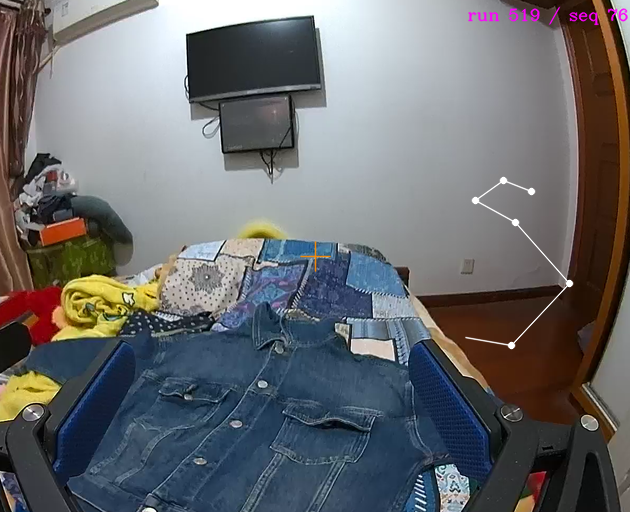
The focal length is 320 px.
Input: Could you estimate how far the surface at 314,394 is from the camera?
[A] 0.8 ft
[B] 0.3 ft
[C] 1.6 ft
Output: C
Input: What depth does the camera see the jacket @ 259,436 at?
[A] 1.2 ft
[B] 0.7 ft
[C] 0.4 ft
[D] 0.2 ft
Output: A
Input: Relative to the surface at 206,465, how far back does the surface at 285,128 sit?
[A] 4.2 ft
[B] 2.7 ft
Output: A
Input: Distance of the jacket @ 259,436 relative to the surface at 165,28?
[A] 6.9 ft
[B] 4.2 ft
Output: A
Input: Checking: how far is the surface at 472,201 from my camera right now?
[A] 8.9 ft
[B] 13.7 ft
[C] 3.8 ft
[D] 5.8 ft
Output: D
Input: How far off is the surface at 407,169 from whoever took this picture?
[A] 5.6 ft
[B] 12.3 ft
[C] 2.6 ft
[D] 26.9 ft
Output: A
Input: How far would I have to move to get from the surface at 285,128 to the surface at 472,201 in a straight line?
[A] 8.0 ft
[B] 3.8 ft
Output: B
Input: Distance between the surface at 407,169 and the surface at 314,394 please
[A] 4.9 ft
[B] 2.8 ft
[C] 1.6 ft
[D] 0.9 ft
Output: A
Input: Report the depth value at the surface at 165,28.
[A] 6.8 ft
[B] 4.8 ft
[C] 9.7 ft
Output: B
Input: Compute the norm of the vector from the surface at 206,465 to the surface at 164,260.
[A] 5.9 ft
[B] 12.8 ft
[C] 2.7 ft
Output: A
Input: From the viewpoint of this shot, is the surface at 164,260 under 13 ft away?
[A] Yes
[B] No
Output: A
